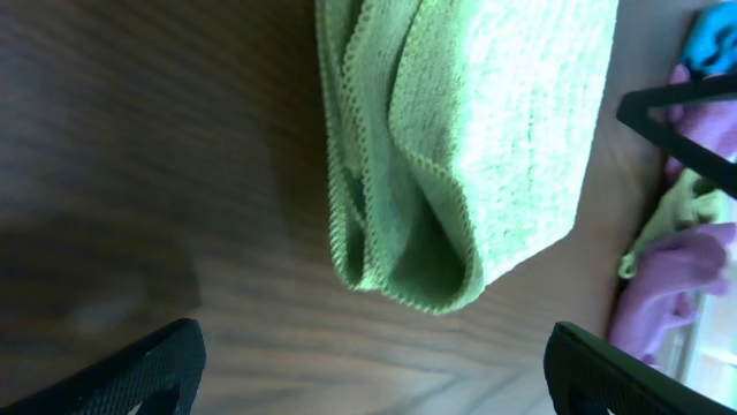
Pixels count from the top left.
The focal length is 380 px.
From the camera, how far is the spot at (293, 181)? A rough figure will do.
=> 13 centimeters
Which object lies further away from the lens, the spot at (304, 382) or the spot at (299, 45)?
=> the spot at (304, 382)
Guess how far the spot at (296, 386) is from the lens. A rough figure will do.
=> 14 centimeters
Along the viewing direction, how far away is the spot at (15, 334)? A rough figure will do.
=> 8 centimeters
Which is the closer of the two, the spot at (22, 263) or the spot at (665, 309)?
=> the spot at (22, 263)
